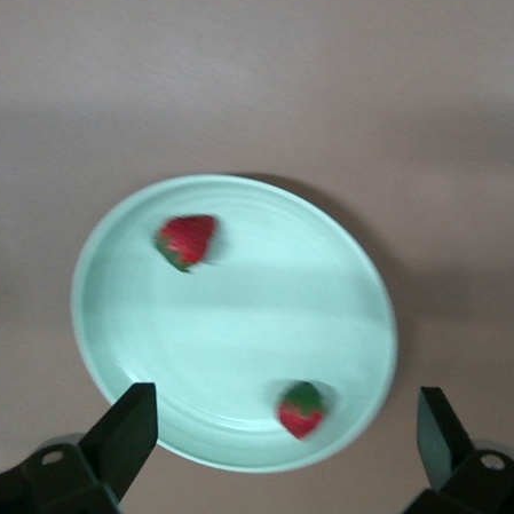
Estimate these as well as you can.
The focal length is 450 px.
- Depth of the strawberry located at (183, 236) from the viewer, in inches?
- Somewhere near 9.8 inches.
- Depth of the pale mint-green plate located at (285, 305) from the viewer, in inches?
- Somewhere near 11.0 inches.
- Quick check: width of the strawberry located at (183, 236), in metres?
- I'd put it at 0.035 metres.
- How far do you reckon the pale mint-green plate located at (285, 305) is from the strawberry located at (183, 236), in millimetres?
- Just about 76 millimetres.
